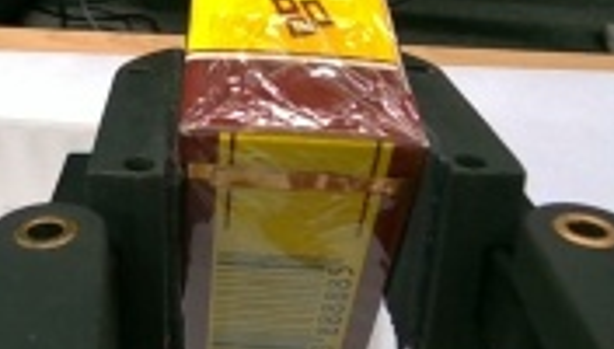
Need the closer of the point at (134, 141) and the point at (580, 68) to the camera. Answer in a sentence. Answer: The point at (134, 141) is nearer the lens.
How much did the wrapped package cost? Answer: I can't tell its price from the photo.
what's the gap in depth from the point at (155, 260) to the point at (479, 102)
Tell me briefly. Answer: About 33.6 cm.
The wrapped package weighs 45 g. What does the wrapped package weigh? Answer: The wrapped package weighs 45 g.
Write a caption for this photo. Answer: A black gripper holds a shiny, plastic-wrapped yellow and brown box with a barcode on it.
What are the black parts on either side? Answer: gripper jaws
